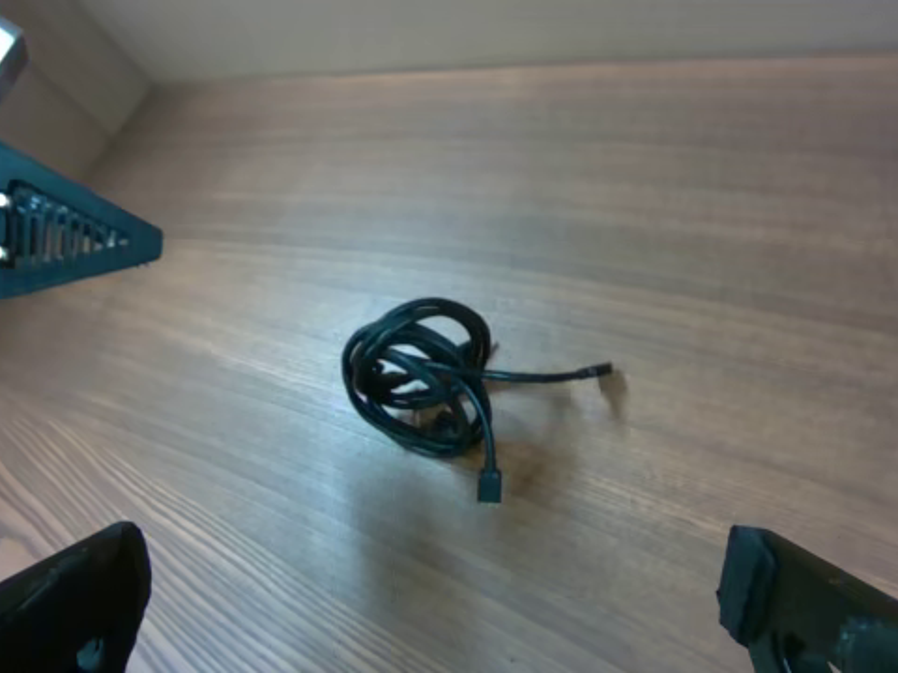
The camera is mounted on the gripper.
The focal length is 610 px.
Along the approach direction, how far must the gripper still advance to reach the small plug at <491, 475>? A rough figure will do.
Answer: 24 cm
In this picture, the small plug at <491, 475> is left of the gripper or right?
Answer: Right
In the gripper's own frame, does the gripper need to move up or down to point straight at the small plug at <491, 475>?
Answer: Down
